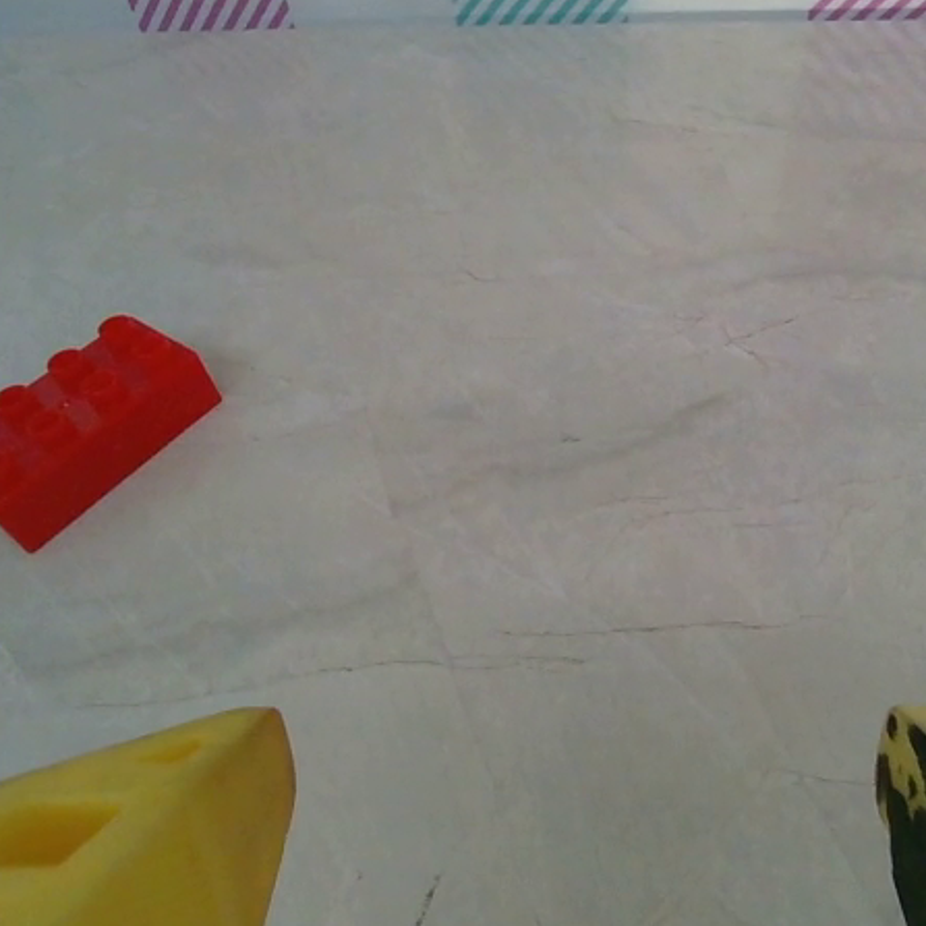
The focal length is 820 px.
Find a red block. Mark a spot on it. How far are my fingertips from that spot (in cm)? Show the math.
Where the fingertips would meet: pixel (585, 751), depth ≈ 9.3 cm
Red block: pixel (59, 440), depth ≈ 20.5 cm
Ahead = object depth - fingertip depth = 20.5 - 9.3 = 11.2 cm
Right of the fingertips ≈ -13.2 cm
Down from the fingertips ≈ -3.6 cm
Straight-line distance = √(ahead² + right² + down²) = √(11.2² + (-13.2)² + (-3.6)²) = 17.7 cm
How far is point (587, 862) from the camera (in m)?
0.152
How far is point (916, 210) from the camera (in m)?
0.278
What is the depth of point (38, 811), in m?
0.071
